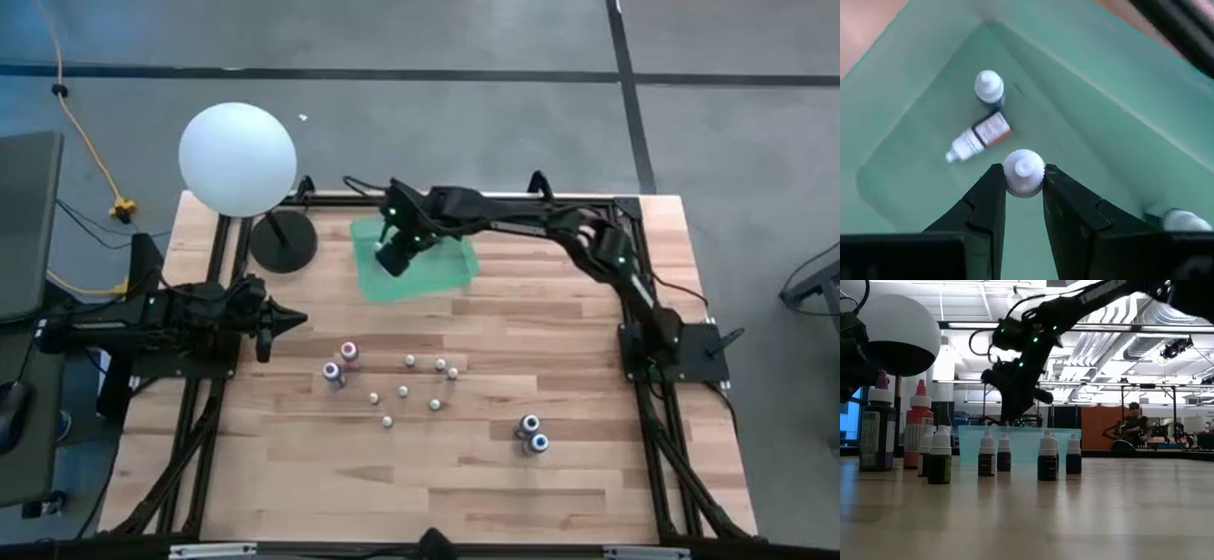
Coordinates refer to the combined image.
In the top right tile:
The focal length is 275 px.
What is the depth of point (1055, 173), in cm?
9.4
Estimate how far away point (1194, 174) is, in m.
0.19
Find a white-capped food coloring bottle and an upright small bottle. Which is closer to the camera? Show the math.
White-capped food coloring bottle: at (1022, 170), depth ≈ 9.2 cm
Upright small bottle: at (988, 86), depth ≈ 16.1 cm
Depths: 9.2 < 16.1
Closer: white-capped food coloring bottle
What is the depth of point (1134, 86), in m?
0.20
